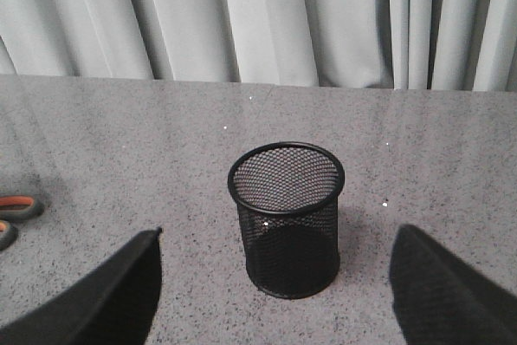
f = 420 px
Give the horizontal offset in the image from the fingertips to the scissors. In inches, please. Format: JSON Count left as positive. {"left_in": 10.9}
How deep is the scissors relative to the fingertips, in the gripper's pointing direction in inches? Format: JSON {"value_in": 12.3}
